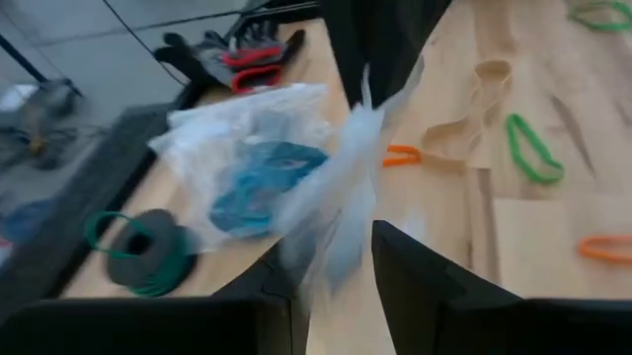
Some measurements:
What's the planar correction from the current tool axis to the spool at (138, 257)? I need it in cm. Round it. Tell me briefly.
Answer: It's 15 cm to the left and 9 cm down.
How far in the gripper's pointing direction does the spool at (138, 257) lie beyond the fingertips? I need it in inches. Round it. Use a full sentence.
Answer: Along the tool axis, the spool at (138, 257) sits beyond the tool tip by 5 in.
